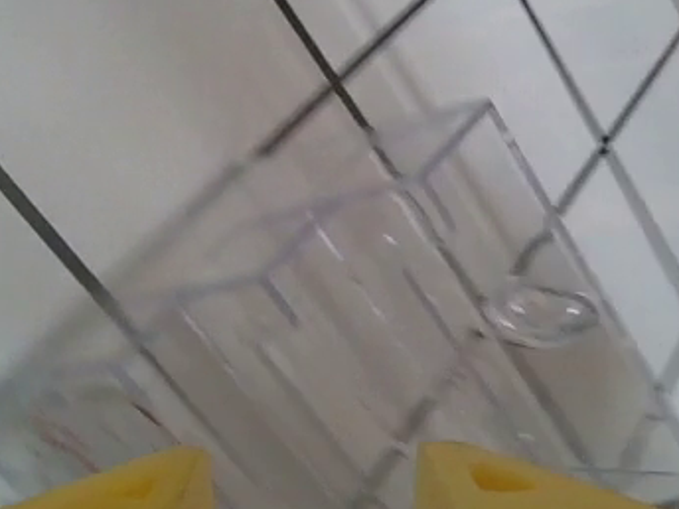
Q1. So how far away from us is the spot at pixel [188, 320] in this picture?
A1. 21.0 cm

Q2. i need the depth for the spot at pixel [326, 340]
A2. 23.7 cm

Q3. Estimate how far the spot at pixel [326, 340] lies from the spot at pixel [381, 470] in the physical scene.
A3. 4.5 cm

